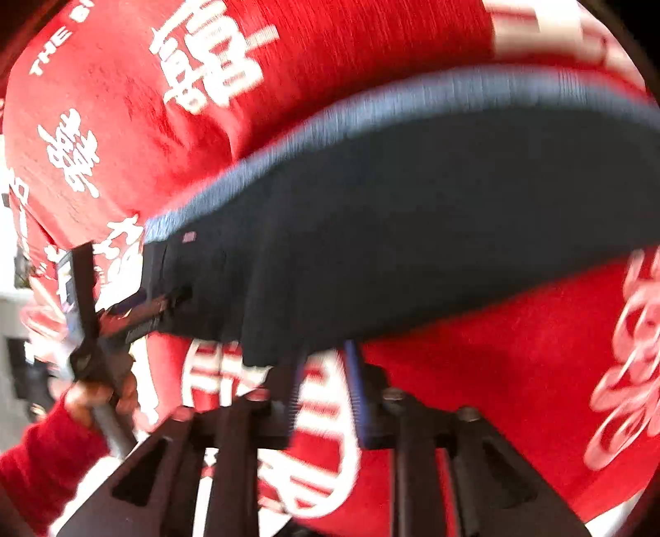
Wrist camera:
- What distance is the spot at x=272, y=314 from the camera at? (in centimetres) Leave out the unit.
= 15.2
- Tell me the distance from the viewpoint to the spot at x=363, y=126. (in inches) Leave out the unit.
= 5.6
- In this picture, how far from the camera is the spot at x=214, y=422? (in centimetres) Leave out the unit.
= 6.3
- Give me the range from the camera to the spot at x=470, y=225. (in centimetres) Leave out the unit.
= 11.3
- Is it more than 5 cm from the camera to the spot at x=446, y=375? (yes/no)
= Yes.
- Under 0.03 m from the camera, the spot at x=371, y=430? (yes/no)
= No.
